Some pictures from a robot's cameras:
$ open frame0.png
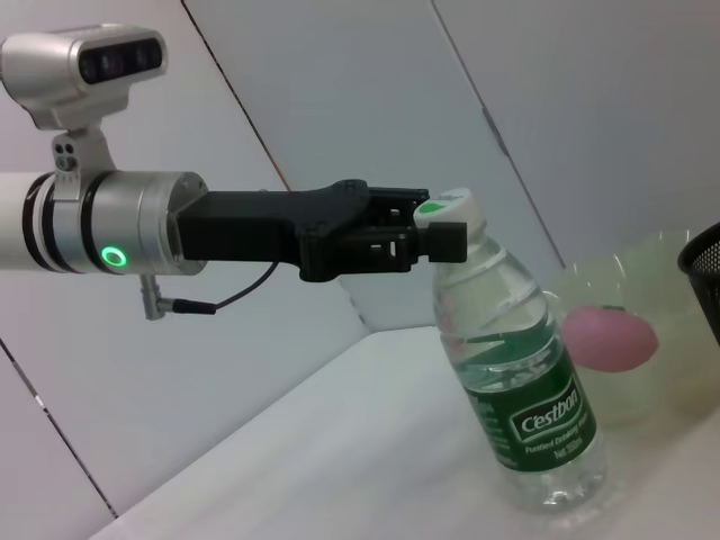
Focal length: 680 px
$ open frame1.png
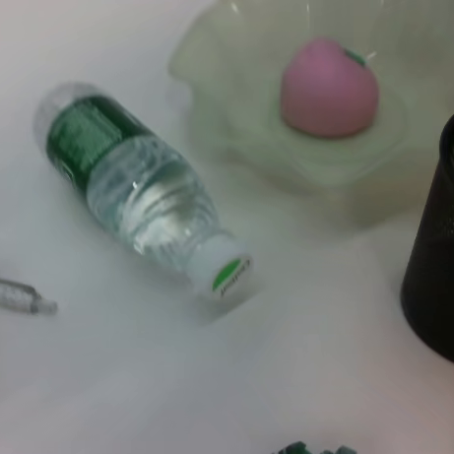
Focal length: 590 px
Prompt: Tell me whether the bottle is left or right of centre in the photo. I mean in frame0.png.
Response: right

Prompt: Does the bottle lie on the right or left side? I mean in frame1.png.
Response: left

